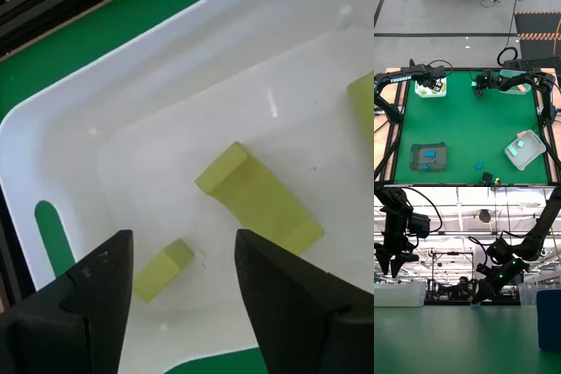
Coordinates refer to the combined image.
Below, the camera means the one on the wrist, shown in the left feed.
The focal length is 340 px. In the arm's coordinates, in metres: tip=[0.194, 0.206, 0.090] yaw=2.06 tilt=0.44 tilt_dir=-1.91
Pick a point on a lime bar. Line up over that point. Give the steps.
Lime bar: at (260, 198)
Spot straight below the gripper: (223, 217)
Error right in the picture ≈ 0.021 m
Error up in the picture ≈ 0.012 m
Picture right, in the arm's axes = (cos(yaw), sin(yaw)) = (cos(2.06), sin(2.06)) = (-0.470, 0.883)
Picture up, in the arm's axes = (-sin(yaw), cos(yaw)) = (-0.883, -0.470)
Move = error right * picture right + error up * picture up = 0.021 * (-0.470, 0.883) + 0.012 * (-0.883, -0.470) = (-0.020, 0.013) m
Goal = tip + move = (0.194, 0.206) + (-0.020, 0.013) = (0.174, 0.219) m
Distance to move = sqrt((-0.020)^2 + 0.013^2) = 0.024 m
Lined up before moving (within 0.02 m)? 0.024 >= 0.02, so no
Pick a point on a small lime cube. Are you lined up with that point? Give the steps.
Small lime cube: at (163, 270)
Spot straight below the gripper: (223, 217)
Error right in the picture ≈ -0.031 m
Error up in the picture ≈ -0.028 m
Picture right, in the arm's axes = (cos(yaw), sin(yaw)) = (cos(2.06), sin(2.06)) = (-0.470, 0.883)
Picture up, in the arm's axes = (-sin(yaw), cos(yaw)) = (-0.883, -0.470)
Move = error right * picture right + error up * picture up = -0.031 * (-0.470, 0.883) + (-0.028) * (-0.883, -0.470) = (0.039, -0.014) m
Goal = tip + move = (0.194, 0.206) + (0.039, -0.014) = (0.233, 0.192) m
Distance to move = sqrt(0.039^2 + (-0.014)^2) = 0.041 m
Lined up (within 0.02 m)? 0.041 >= 0.02, so no
